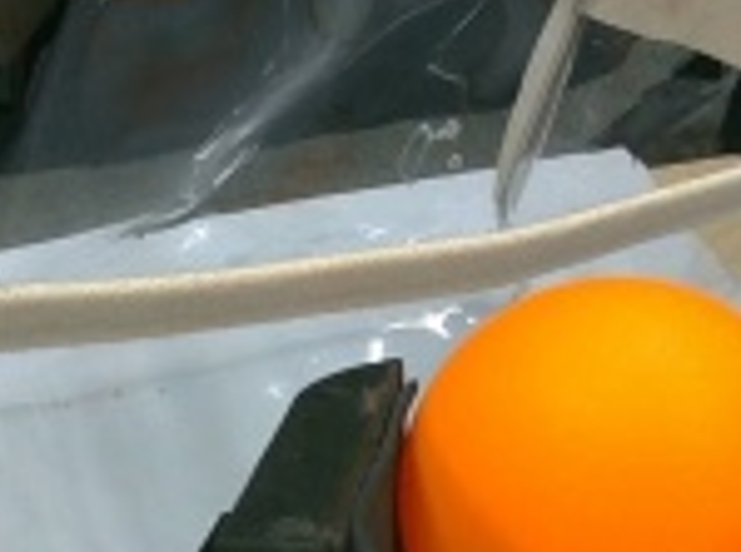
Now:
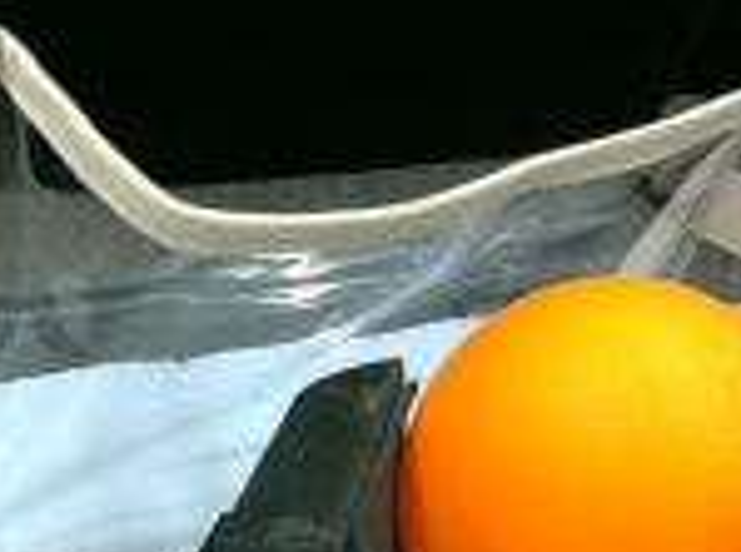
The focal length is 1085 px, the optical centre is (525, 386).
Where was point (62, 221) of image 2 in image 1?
out of view
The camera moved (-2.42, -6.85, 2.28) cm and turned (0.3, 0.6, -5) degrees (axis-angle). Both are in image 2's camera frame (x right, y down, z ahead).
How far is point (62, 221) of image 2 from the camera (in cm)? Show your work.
Same point in image 1: out of view, so can't triangulate
Depth ~ 24.2 cm
